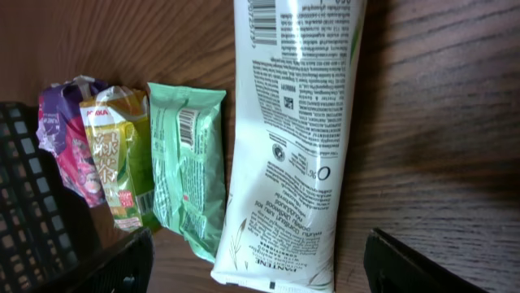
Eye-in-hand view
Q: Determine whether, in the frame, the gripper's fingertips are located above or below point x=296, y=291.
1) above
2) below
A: 1) above
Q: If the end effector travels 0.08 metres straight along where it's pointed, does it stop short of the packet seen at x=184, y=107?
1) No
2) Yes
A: 2) Yes
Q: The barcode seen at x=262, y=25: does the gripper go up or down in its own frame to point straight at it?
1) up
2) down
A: 1) up
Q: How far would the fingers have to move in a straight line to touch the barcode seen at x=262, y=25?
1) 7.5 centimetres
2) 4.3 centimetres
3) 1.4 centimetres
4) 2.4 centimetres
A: 1) 7.5 centimetres
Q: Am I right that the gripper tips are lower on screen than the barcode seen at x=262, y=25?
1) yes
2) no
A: 1) yes
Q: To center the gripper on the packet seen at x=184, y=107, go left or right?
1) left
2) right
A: 1) left
